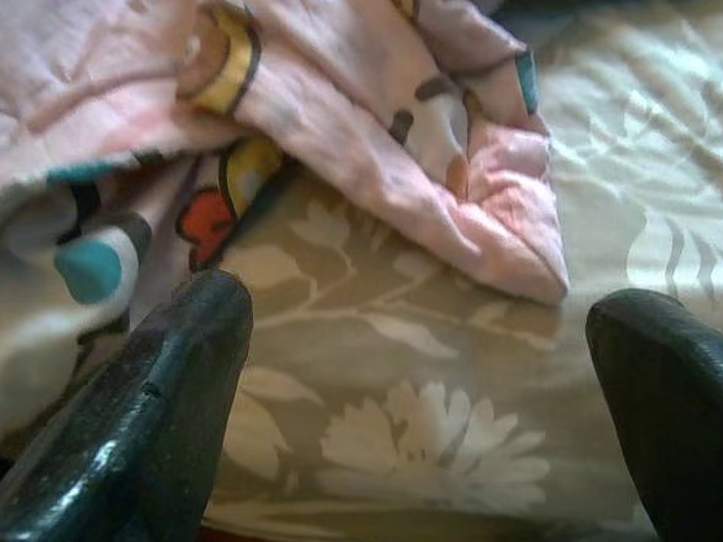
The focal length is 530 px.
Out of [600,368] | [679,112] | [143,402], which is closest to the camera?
[143,402]

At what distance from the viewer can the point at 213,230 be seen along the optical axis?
25.3 centimetres

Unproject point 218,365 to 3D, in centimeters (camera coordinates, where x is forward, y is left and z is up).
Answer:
(8.2, 2.2, -1.5)

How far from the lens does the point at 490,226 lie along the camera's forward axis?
0.239 meters

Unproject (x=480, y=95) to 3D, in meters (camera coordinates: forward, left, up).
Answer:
(0.272, -0.062, 0.092)

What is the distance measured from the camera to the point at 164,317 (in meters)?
0.079

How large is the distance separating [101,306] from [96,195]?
0.170 ft

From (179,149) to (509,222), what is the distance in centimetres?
15.2

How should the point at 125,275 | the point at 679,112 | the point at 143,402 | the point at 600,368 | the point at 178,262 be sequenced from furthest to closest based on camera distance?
the point at 679,112 → the point at 178,262 → the point at 125,275 → the point at 600,368 → the point at 143,402

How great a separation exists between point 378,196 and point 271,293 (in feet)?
0.232

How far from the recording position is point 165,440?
0.208ft

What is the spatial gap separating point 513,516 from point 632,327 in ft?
0.653

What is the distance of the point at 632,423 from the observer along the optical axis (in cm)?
8.4

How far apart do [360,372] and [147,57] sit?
7.52 inches

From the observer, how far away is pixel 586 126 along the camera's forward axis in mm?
293

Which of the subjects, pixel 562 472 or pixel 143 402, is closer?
pixel 143 402

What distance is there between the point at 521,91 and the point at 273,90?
12.9cm

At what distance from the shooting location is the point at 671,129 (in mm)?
289

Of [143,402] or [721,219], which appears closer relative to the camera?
[143,402]

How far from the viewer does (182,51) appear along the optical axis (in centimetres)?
26.0

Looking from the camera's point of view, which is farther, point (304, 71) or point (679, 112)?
point (679, 112)

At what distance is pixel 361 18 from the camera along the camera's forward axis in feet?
0.835

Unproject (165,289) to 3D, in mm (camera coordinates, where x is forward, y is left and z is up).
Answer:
(243, 90, -9)
